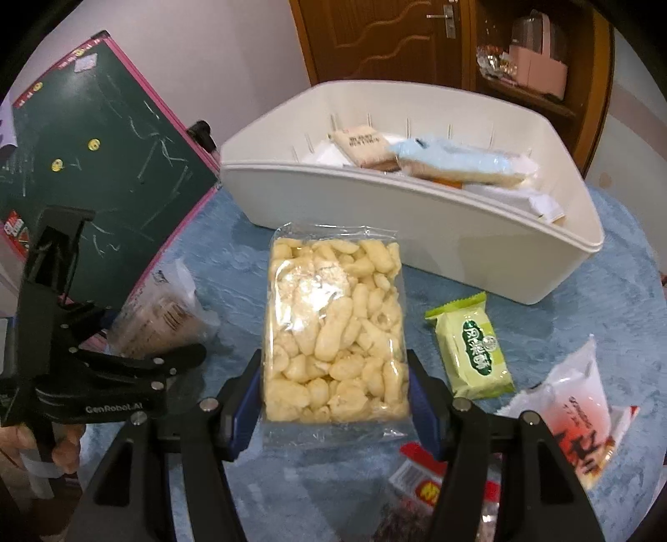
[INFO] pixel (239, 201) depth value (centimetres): 22
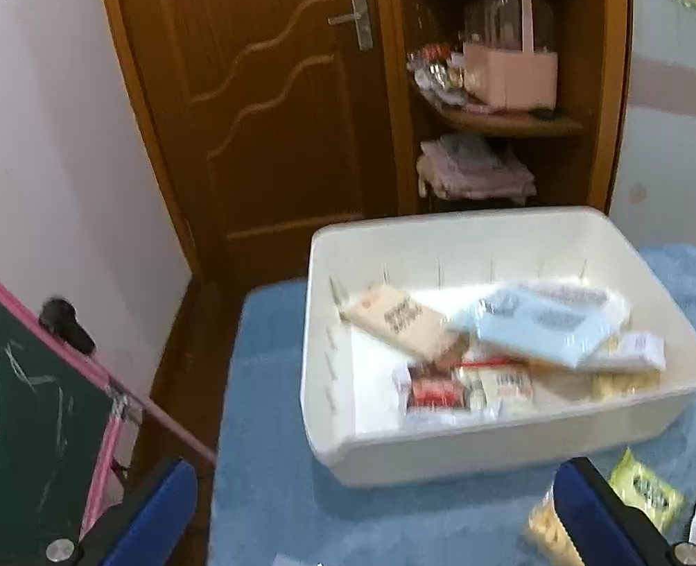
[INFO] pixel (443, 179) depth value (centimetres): 114
